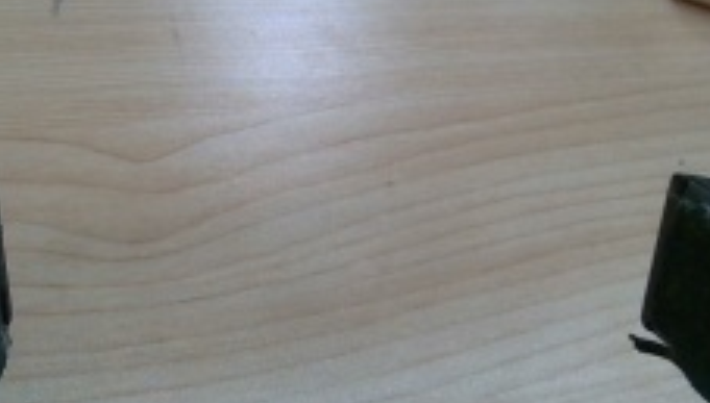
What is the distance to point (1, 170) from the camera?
0.14 metres

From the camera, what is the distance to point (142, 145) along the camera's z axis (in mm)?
156

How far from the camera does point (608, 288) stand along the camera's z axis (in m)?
0.15

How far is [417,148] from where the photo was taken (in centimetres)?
17.3

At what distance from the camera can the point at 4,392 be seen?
110mm

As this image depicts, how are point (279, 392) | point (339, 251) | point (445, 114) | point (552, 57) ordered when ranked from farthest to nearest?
1. point (552, 57)
2. point (445, 114)
3. point (339, 251)
4. point (279, 392)

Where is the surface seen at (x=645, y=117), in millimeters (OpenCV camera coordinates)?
(79, -24, 200)

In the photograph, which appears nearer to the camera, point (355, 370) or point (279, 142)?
point (355, 370)

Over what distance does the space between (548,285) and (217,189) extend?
0.07m

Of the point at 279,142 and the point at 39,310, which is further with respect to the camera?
the point at 279,142

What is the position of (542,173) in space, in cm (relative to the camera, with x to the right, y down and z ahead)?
(4.5, -0.7, 17.5)

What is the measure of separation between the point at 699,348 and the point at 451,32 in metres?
0.14

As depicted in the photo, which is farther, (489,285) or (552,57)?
(552,57)

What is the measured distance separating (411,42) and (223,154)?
0.08 metres

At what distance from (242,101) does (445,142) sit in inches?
2.08

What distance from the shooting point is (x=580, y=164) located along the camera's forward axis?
180 mm

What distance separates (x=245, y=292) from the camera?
13.4 cm

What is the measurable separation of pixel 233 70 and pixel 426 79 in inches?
2.13

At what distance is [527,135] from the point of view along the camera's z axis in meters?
0.18

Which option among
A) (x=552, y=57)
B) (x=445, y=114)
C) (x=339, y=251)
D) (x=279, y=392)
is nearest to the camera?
(x=279, y=392)

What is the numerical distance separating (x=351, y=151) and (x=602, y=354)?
70 mm

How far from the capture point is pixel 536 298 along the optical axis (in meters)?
0.15

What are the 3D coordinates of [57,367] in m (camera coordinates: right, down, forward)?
(-0.053, 0.030, 0.115)
